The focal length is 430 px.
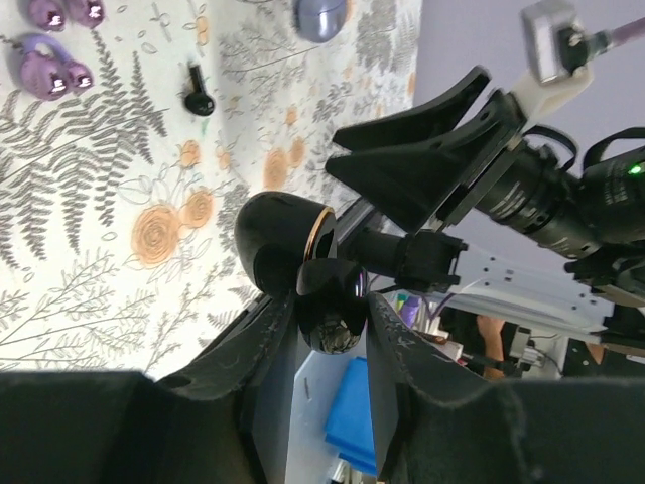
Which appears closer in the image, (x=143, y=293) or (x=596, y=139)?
(x=143, y=293)

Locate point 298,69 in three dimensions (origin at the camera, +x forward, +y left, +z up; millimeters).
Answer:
(395, 21, 157)

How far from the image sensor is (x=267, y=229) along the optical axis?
145 mm

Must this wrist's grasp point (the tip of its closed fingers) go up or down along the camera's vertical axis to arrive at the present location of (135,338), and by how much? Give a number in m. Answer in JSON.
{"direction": "down", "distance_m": 0.041}

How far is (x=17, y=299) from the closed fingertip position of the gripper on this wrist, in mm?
154

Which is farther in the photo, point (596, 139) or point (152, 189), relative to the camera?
point (596, 139)

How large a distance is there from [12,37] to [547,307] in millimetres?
563

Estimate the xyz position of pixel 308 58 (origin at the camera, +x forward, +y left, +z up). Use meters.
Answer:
(0.409, 0.013, 0.172)

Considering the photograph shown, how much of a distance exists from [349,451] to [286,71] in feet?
1.870

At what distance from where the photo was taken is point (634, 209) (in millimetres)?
248

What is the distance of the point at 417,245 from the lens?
588mm

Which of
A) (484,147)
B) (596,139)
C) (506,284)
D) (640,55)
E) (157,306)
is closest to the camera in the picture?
(484,147)

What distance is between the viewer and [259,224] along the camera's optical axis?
0.147 m

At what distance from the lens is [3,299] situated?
19.7 centimetres

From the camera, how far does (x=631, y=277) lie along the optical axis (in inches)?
12.27

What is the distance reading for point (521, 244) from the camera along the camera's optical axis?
2.839 ft

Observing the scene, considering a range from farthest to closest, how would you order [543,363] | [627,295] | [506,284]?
[543,363] > [506,284] > [627,295]

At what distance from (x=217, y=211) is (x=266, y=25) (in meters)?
0.149

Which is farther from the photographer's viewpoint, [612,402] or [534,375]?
[534,375]

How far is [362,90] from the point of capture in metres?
0.549

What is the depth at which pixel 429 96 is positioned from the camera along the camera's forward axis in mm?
800

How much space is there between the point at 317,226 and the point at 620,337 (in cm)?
52.4

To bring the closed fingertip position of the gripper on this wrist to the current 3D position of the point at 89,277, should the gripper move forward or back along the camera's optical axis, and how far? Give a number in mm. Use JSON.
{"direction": "forward", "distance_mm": 88}

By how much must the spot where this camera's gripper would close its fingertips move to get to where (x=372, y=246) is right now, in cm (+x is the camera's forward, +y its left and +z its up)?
(46.9, -6.9, 1.4)

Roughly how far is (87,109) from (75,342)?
12.2 cm

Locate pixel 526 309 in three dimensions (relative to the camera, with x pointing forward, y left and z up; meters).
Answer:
(0.580, -0.279, -0.092)

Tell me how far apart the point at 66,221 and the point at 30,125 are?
0.047 metres
